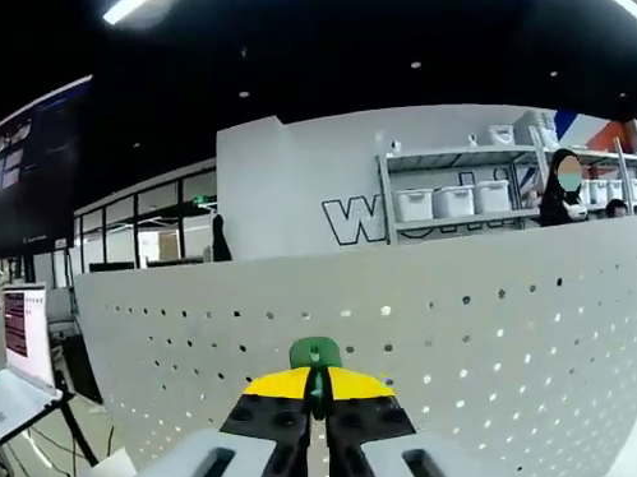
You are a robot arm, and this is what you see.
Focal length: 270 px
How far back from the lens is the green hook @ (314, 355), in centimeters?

12.1cm

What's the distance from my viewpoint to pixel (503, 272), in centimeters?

14.1cm

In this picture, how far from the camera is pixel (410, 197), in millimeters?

1956mm

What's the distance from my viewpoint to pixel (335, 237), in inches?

104.2in

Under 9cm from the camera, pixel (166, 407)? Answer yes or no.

No

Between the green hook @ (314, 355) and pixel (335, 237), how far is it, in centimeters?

253.2cm

